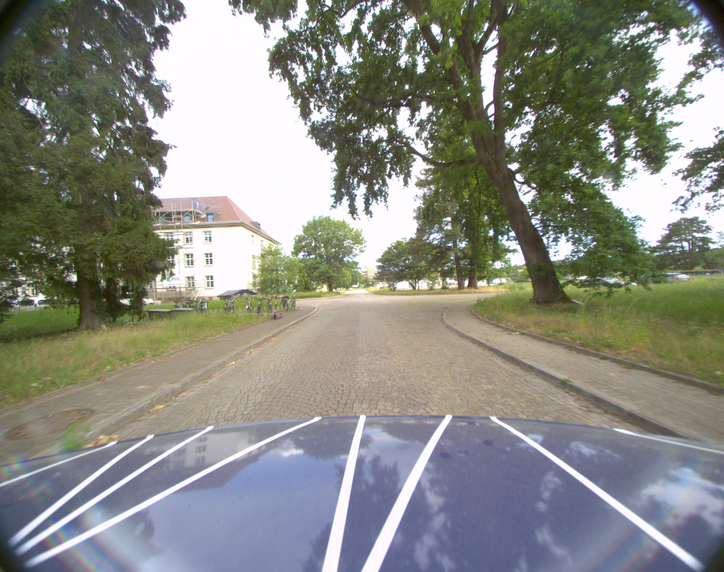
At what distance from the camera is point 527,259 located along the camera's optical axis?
40.0 ft

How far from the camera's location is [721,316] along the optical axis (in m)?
8.23

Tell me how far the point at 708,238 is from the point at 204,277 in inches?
5037

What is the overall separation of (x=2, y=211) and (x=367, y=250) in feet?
167

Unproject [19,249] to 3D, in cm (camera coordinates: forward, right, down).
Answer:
(607, -820, -93)

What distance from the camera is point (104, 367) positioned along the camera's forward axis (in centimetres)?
544

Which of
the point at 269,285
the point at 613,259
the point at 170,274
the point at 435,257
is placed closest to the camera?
the point at 613,259

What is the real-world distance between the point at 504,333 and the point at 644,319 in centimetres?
503

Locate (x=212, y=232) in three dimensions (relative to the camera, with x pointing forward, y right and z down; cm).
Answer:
(3977, -2358, -885)

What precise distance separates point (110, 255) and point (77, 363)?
3943mm

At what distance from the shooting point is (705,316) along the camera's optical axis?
8.05m

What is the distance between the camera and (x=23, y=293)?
23.7ft

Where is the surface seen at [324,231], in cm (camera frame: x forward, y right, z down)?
(5283, -812, -1185)

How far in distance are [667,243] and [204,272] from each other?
417ft

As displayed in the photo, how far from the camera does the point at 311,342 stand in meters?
7.90

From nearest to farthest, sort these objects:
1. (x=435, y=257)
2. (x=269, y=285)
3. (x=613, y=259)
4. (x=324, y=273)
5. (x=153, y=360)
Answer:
(x=153, y=360), (x=613, y=259), (x=269, y=285), (x=435, y=257), (x=324, y=273)

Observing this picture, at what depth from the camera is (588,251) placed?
28.8 feet

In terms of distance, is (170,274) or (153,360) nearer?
(153,360)

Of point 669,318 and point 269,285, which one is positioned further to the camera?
point 269,285

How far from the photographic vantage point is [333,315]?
50.2ft

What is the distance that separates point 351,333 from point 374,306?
11.0 m

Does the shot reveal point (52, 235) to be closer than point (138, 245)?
Yes

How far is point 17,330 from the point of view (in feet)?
36.4
